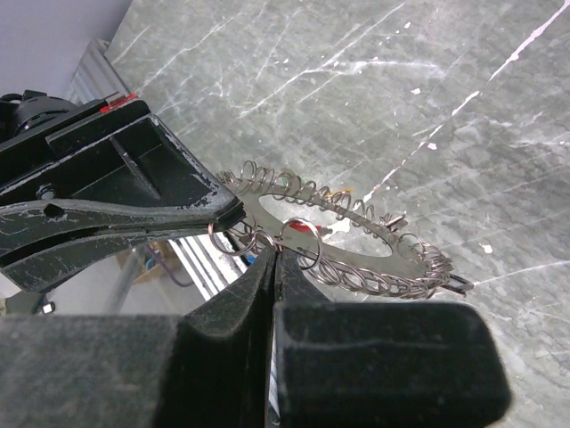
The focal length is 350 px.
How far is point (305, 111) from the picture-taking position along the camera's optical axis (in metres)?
0.42

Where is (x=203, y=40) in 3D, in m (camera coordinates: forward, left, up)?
(0.494, 0.125, 0.242)

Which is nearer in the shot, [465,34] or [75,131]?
[75,131]

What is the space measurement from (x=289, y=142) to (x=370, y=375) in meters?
0.41

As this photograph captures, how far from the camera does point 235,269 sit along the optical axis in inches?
18.63

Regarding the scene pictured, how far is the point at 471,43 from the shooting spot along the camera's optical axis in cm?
33.1

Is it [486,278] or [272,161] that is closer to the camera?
[486,278]

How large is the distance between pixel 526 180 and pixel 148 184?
12.49 inches

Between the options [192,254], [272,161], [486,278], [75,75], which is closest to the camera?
[486,278]

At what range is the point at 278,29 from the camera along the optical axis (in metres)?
0.43

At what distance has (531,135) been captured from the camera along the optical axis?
31.0cm

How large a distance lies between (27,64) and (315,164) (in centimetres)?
53.6

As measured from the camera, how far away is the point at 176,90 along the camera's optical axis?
0.52 m

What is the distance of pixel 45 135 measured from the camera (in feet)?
0.56

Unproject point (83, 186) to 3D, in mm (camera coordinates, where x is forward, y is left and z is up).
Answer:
(172, 103, 12)

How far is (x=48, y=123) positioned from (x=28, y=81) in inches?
22.58

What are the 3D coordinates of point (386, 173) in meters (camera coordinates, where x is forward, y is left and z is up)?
(0.374, -0.101, 0.041)

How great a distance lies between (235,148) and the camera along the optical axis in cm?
47.0

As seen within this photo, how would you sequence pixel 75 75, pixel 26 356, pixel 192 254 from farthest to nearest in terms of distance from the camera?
pixel 75 75
pixel 192 254
pixel 26 356

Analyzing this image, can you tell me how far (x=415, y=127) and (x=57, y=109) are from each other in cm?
30.9

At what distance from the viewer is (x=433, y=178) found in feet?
1.15

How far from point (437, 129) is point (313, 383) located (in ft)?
1.17

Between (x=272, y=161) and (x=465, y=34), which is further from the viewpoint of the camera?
(x=272, y=161)
